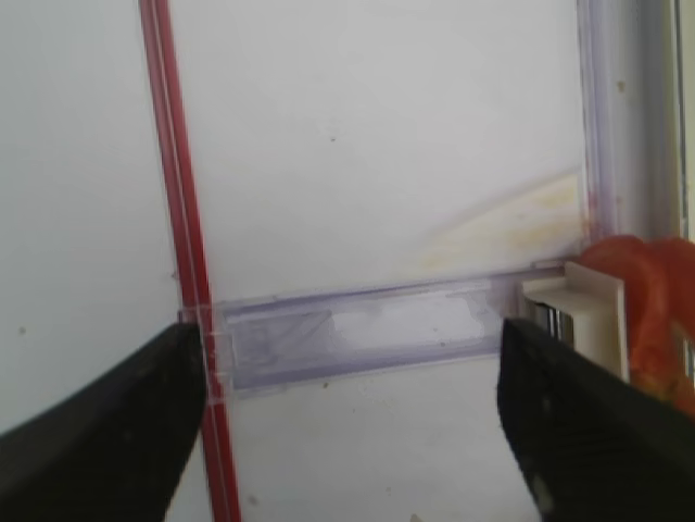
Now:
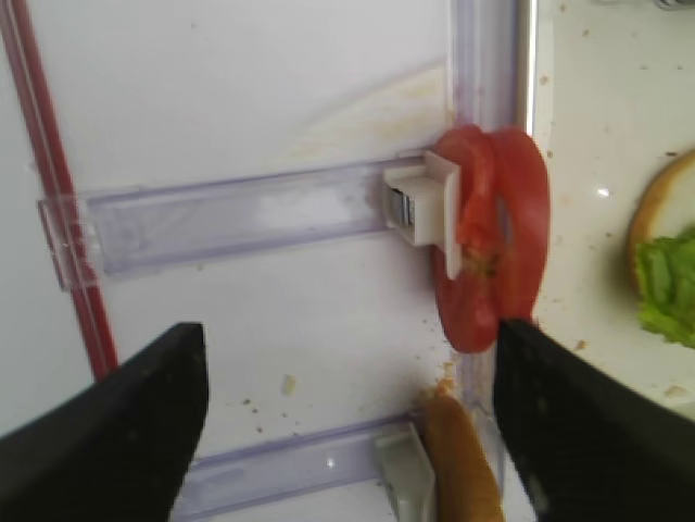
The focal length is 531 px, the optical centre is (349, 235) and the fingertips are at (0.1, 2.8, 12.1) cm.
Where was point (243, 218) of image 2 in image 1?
[372, 331]
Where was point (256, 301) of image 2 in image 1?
[382, 426]
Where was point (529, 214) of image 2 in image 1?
out of view
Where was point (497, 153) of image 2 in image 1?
[668, 267]
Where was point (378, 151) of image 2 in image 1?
[511, 261]
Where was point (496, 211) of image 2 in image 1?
[671, 334]
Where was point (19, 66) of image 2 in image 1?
[172, 176]
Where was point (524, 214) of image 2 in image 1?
out of view
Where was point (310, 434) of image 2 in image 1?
out of view
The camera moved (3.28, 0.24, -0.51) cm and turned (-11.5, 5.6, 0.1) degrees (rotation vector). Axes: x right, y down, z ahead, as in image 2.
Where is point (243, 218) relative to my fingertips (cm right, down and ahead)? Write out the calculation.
In image 1: (372, 331)
Lens distortion: small
Without the rotation = (372, 331) rotated by (11.5, -5.6, -0.1) degrees = (320, 223)
Disparity in x = 320 - 243 = 77 px
Pixels from centre = 320 - 349 = -29 px
Depth = (focal length * move right - pixels from centre * move ahead) / disparity = (531 * 3.28 - (-29) * (-0.51)) / 77 = (1741.68 - 14.79) / 77 = 1726.89 / 77 = 22.4 cm
Right of the camera = (x - centre x) * depth / focal length = (243 - 349) * 22.4 / 531 = -4.5 cm
Down from the camera = (y - centre y) * depth / focal length = (218 - 235) * 22.4 / 531 = -0.7 cm
From the fingertips = (right, down, depth) - fingertips = (-4.5, -0.7, 22.4) - (0.1, 2.8, 12.1) = (-4.6, -3.5, 10.3) cm
If I closed now, would that point be between the fingertips? no
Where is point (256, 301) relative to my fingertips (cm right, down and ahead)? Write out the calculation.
In image 1: (382, 426)
Lens distortion: small
Without the rotation = (382, 426) rotated by (11.5, -5.6, -0.1) degrees = (330, 312)
Disparity in x = 330 - 256 = 74 px
Pixels from centre = 330 - 349 = -19 px
Depth = (focal length * move right - pixels from centre * move ahead) / disparity = (531 * 3.28 - (-19) * (-0.51)) / 74 = (1741.68 - 9.69) / 74 = 1731.99 / 74 = 23.4 cm
Right of the camera = (x - centre x) * depth / focal length = (256 - 349) * 23.4 / 531 = -4.1 cm
Down from the camera = (y - centre y) * depth / focal length = (301 - 235) * 23.4 / 531 = 2.9 cm
From the fingertips = (right, down, depth) - fingertips = (-4.1, 2.9, 23.4) - (0.1, 2.8, 12.1) = (-4.2, 0.1, 11.3) cm
If I closed now, would that point be between the fingertips? no
